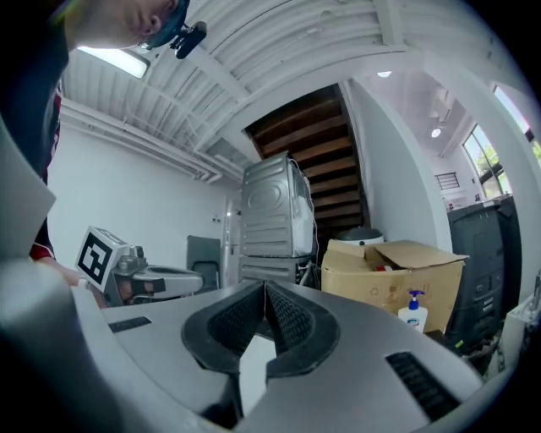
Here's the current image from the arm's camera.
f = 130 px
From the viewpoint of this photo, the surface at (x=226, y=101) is 46.9 in away.
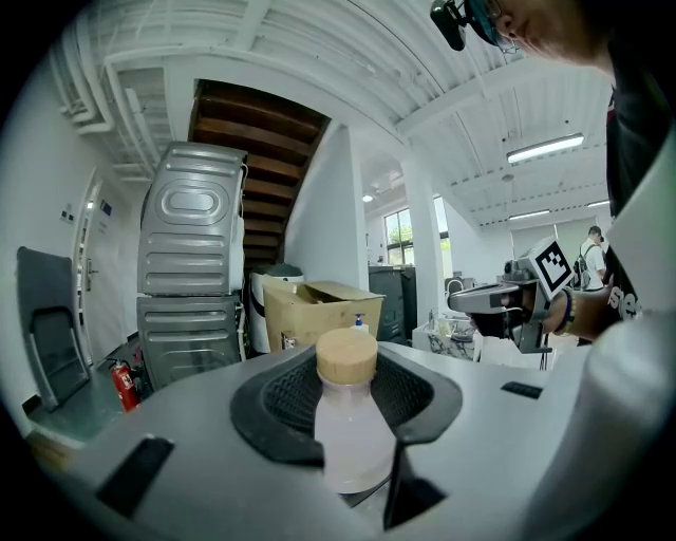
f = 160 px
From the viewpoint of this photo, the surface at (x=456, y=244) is 184.3 in away.
